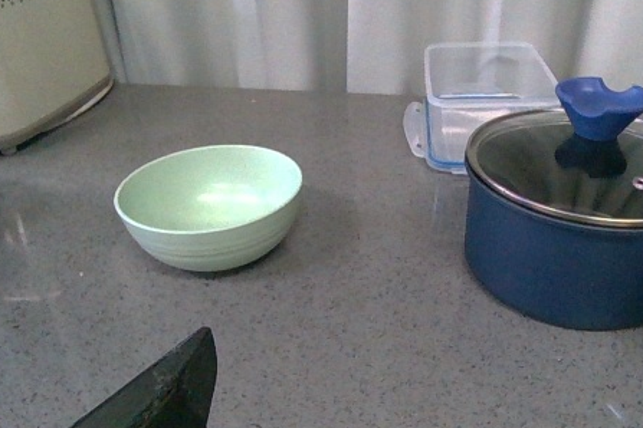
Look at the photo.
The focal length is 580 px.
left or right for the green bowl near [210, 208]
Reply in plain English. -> My answer: left.
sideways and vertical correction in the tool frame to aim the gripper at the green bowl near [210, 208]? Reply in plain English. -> It's 0.165 m left and 0.167 m down.
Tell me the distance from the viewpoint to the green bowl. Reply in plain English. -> About 0.483 m.
